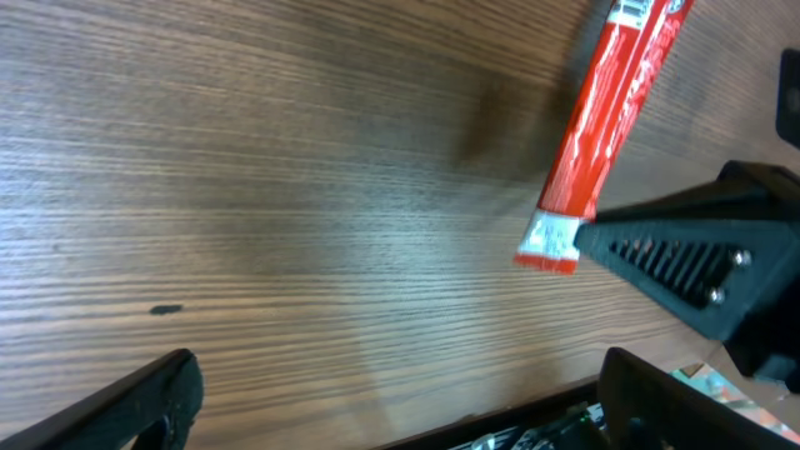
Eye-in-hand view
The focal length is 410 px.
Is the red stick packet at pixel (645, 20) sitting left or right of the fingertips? right
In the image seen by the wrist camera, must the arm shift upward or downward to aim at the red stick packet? up
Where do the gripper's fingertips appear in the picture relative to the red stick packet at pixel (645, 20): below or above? below
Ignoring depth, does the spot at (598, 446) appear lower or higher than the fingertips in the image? lower
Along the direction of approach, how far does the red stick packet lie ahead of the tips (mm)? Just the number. 104
